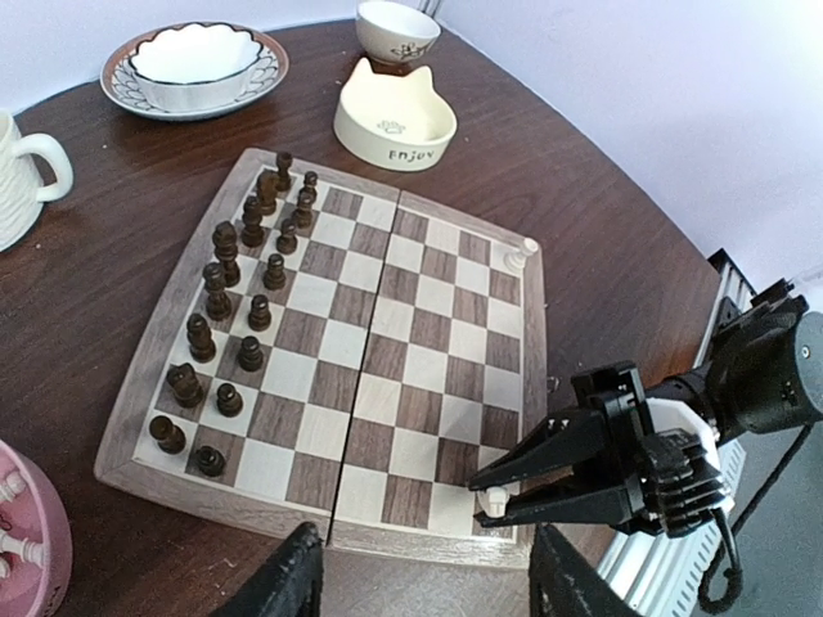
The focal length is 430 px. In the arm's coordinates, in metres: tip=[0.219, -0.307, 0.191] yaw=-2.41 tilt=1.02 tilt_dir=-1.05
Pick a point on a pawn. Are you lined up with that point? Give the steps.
Pawn: at (229, 401)
Going straight down, the gripper lands at: (336, 553)
Offset right in the picture ≈ -0.069 m
Offset up in the picture ≈ 0.074 m
Picture right, in the arm's axes = (cos(yaw), sin(yaw)) = (cos(-2.41), sin(-2.41)) = (-0.744, -0.668)
Picture up, in the arm's axes = (-sin(yaw), cos(yaw)) = (0.668, -0.744)
Move = offset right × picture right + offset up × picture up = -0.069 × (-0.744, -0.668) + 0.074 × (0.668, -0.744) = (0.101, -0.009) m
Target = tip + move = (0.219, -0.307) + (0.101, -0.009) = (0.320, -0.316) m
Distance to move = √(0.101² + (-0.009)²) = 0.101 m
Lined up (within 0.02 m)? 0.101 ≥ 0.02, so no
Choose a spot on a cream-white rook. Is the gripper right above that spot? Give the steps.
Cream-white rook: at (516, 260)
Going straight down, the gripper lands at: (336, 553)
Offset right in the picture ≈ 0.131 m
Offset up in the picture ≈ 0.237 m
Picture right, in the arm's axes = (cos(yaw), sin(yaw)) = (cos(-2.41), sin(-2.41)) = (-0.744, -0.668)
Picture up, in the arm's axes = (-sin(yaw), cos(yaw)) = (0.668, -0.744)
Move = offset right × picture right + offset up × picture up = 0.131 × (-0.744, -0.668) + 0.237 × (0.668, -0.744) = (0.061, -0.264) m
Target = tip + move = (0.219, -0.307) + (0.061, -0.264) = (0.280, -0.571) m
Distance to move = √(0.061² + (-0.264)²) = 0.271 m
Lined up (within 0.02 m)? 0.271 ≥ 0.02, so no
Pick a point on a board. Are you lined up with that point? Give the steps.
Board: at (401, 378)
Going straight down, the gripper lands at: (336, 553)
Offset right in the picture ≈ 0.035 m
Offset up in the picture ≈ 0.115 m
Picture right, in the arm's axes = (cos(yaw), sin(yaw)) = (cos(-2.41), sin(-2.41)) = (-0.744, -0.668)
Picture up, in the arm's axes = (-sin(yaw), cos(yaw)) = (0.668, -0.744)
Move = offset right × picture right + offset up × picture up = 0.035 × (-0.744, -0.668) + 0.115 × (0.668, -0.744) = (0.051, -0.109) m
Target = tip + move = (0.219, -0.307) + (0.051, -0.109) = (0.270, -0.416) m
Distance to move = √(0.051² + (-0.109)²) = 0.120 m
Lined up (within 0.02 m)? 0.120 ≥ 0.02, so no
